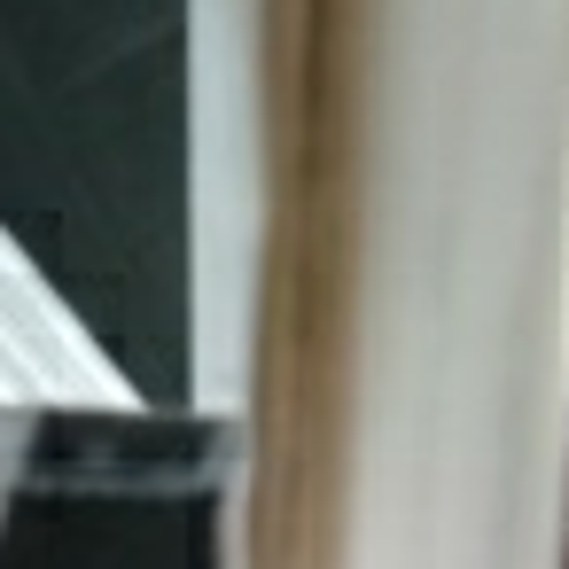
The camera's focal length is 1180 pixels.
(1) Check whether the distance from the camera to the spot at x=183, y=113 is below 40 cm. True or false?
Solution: False
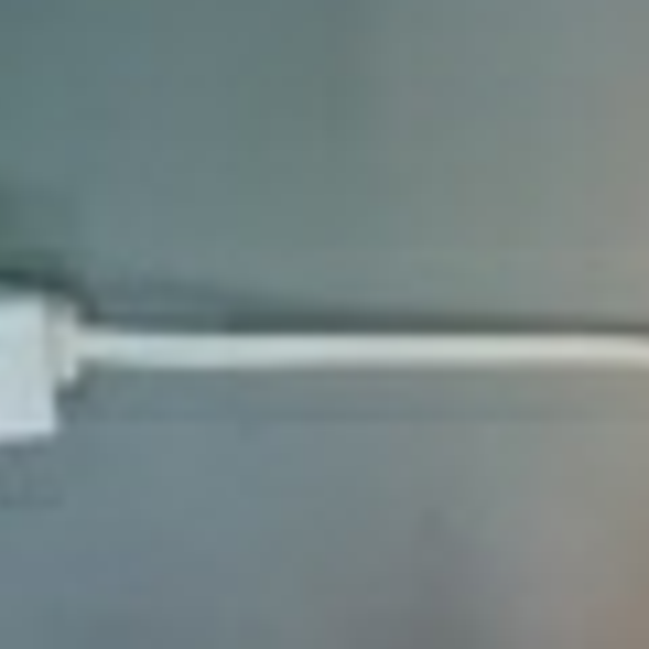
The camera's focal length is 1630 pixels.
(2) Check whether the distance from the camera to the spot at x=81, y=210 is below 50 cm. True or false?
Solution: True
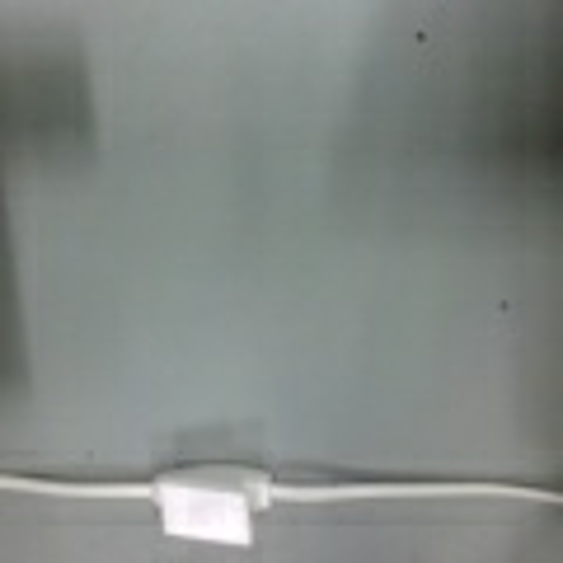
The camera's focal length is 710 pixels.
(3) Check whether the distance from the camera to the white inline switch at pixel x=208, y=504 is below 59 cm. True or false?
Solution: True
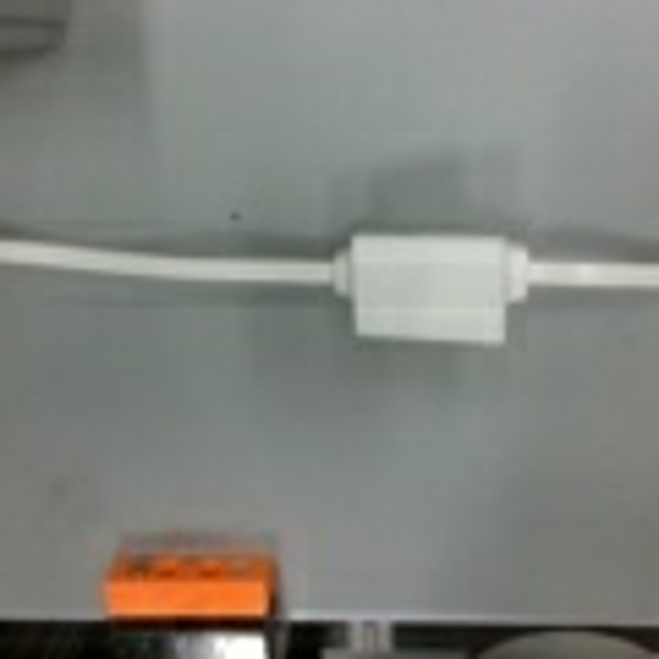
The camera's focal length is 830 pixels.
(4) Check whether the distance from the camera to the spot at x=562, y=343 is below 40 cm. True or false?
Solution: True
